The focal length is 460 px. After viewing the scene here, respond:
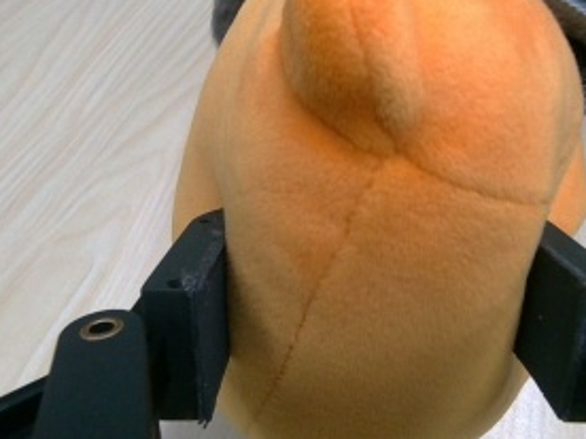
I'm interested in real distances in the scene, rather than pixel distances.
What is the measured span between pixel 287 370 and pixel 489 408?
4.2 cm

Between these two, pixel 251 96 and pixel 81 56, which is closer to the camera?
pixel 251 96

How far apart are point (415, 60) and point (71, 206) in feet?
0.674

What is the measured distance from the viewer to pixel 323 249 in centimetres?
7.2

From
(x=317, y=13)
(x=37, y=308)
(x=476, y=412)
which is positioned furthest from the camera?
(x=37, y=308)

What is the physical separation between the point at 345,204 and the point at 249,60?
0.031 metres

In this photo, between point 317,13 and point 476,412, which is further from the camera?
point 476,412

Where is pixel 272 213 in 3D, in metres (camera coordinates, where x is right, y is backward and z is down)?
(-0.003, -0.075, -0.001)

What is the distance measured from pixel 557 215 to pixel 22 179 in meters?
0.243

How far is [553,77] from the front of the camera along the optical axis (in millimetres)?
70

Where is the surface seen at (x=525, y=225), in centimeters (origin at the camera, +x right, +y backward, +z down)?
(3.7, -7.0, 0.1)

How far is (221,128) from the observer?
0.086m

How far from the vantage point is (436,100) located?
0.065 meters

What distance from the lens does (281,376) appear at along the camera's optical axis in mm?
80

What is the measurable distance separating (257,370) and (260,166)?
0.036m

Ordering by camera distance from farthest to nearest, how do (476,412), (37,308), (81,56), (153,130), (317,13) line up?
(81,56) > (153,130) > (37,308) > (476,412) > (317,13)

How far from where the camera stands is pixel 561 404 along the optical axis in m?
0.073

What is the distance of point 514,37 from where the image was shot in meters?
0.068

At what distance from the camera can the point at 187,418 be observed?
7.6 centimetres

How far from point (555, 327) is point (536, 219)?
20 mm

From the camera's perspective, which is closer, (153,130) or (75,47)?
(153,130)

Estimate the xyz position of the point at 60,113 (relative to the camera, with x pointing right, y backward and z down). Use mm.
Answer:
(-133, -272, -61)

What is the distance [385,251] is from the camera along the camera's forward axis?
70 millimetres
